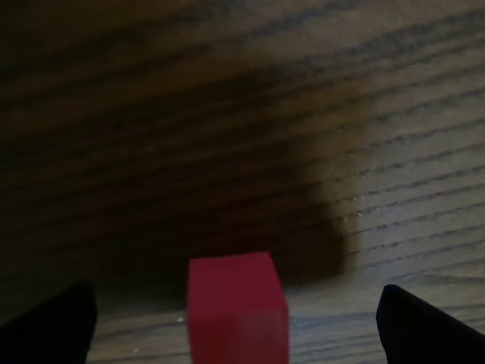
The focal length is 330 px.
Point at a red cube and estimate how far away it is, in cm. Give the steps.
Location: (237, 309)
Edges: (187, 308), (287, 308)
Size in pixels = 287 - 187 = 100 px
Real size ~ 2.4 cm
Depth = focal length * real size / size in pixels = 330 * 2.4 / 100 = 7.9 cm
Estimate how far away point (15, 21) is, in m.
0.081
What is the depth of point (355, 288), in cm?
11.7
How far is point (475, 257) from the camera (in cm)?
11.7
